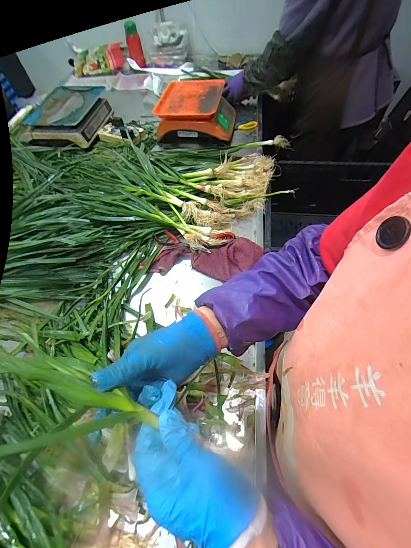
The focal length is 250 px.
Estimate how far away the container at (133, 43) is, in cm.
124.8
